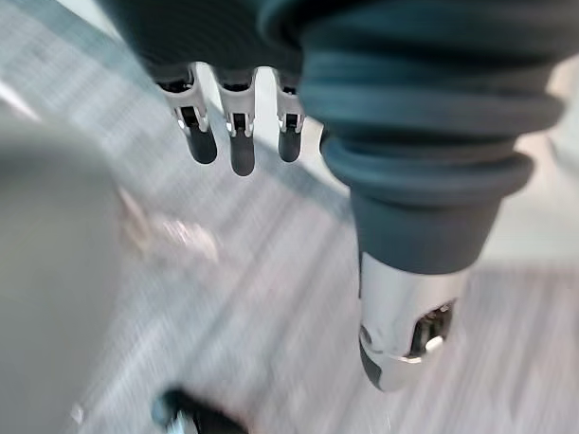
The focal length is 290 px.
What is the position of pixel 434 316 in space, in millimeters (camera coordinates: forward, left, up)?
(73, -37, -26)

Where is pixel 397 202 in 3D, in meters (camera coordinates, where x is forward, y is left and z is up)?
(0.059, -0.022, 0.003)

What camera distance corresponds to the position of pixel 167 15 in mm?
66

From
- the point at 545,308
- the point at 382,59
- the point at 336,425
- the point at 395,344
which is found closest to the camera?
the point at 382,59

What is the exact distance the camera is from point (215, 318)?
1.761ft

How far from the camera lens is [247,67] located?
0.08 m

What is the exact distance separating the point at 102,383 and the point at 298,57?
1.939 feet

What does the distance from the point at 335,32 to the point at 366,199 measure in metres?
0.03

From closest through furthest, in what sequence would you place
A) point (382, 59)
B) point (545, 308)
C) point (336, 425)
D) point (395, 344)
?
point (382, 59) → point (395, 344) → point (336, 425) → point (545, 308)

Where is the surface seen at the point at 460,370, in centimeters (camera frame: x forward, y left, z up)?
(63.7, -38.1, -34.4)

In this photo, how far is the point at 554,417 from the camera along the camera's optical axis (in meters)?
0.69

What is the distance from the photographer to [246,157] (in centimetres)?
18.1

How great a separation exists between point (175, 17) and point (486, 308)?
824mm

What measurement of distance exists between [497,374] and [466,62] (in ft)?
2.80

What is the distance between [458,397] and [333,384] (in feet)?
0.98

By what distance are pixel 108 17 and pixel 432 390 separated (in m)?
0.78

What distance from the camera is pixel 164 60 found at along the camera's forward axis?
8.5cm

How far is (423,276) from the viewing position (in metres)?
0.07

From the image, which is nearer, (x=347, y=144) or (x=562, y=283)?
(x=347, y=144)

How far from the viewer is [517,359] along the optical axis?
67.9 cm

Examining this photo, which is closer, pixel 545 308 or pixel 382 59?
pixel 382 59

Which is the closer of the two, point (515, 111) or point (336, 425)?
point (515, 111)

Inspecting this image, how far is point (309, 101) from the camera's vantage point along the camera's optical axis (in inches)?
2.35
